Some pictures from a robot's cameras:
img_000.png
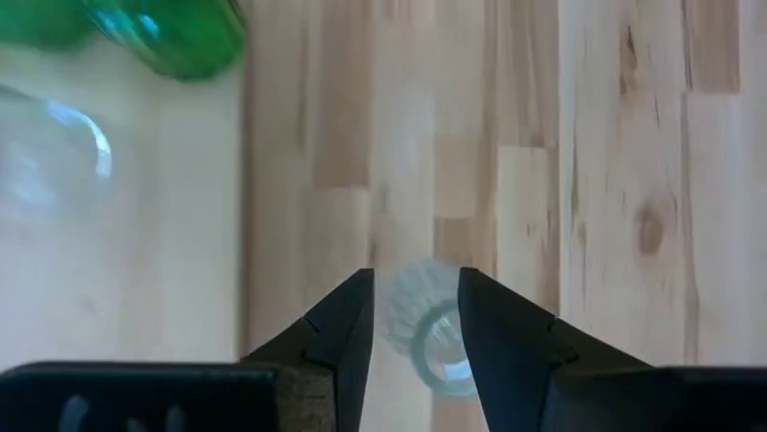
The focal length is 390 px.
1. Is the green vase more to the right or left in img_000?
left
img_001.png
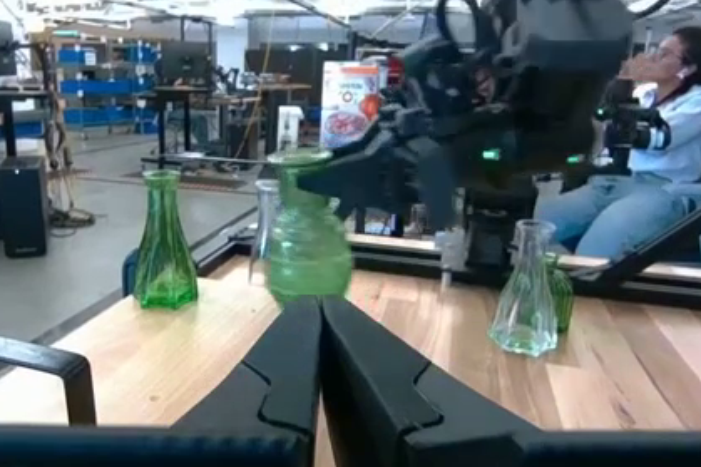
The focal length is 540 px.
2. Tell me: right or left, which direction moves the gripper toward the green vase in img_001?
left
